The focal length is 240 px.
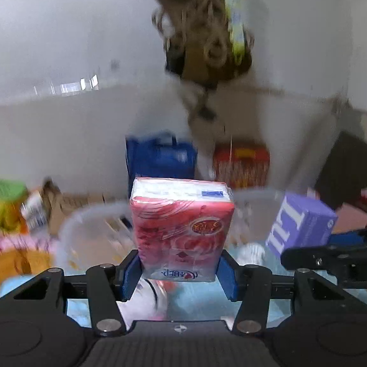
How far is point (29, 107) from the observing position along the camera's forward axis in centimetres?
73.4

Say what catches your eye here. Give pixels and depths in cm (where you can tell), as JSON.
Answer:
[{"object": "pink tissue pack", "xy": [181, 229], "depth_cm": 12.0}, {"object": "clear plastic basket", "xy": [89, 220]}]

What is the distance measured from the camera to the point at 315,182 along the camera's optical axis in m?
1.223

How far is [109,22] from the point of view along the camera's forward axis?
2.237 feet

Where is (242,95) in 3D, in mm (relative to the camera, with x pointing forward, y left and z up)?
(926, -247, 371)

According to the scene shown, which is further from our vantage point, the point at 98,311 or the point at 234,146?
the point at 234,146

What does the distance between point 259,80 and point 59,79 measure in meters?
0.794

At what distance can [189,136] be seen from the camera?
0.957 metres

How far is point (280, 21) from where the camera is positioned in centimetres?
79.5

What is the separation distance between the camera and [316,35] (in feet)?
2.767

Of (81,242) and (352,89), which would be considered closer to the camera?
(81,242)

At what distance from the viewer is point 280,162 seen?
112.3 cm

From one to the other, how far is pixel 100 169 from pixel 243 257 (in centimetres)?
76.5

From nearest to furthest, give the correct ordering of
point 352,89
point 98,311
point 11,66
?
point 98,311
point 11,66
point 352,89

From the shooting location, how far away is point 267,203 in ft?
1.015

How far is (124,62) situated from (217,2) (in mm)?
398

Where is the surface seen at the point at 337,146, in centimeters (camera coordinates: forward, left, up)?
(108.8, -83.5, 21.9)

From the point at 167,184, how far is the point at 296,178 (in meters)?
1.242
